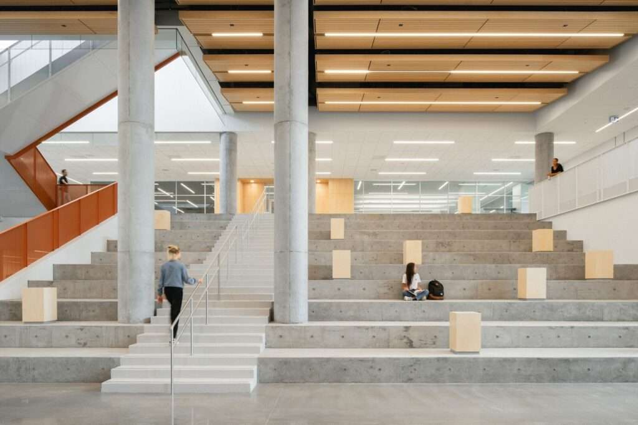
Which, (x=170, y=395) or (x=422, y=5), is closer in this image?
(x=170, y=395)

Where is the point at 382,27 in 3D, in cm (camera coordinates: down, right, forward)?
(-492, 169, 1521)

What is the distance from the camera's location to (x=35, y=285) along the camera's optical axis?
14.6m

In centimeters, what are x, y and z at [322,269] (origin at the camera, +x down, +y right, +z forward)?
(151, 9, 1532)

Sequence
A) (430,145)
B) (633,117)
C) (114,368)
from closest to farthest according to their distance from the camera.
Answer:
1. (114,368)
2. (633,117)
3. (430,145)

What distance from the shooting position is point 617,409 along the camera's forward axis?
8273 millimetres

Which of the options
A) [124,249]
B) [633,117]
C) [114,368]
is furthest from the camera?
[633,117]

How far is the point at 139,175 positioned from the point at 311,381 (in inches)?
229

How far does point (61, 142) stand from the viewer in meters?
26.2

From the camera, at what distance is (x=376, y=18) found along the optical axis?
14.7m

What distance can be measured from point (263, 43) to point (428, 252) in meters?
7.70

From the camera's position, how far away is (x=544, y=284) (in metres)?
13.3

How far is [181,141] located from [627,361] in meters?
20.1

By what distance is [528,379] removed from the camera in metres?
10.2

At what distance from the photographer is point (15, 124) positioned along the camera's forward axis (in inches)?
714

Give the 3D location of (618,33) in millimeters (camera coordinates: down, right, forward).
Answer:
(-4788, 8032, 15359)

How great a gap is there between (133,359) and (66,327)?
7.56 feet

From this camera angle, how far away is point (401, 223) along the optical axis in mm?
19641

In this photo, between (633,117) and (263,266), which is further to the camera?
(633,117)

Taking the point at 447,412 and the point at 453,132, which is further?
the point at 453,132

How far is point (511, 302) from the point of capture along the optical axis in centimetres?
1286

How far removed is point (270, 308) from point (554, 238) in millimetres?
10524

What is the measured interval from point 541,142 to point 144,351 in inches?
722
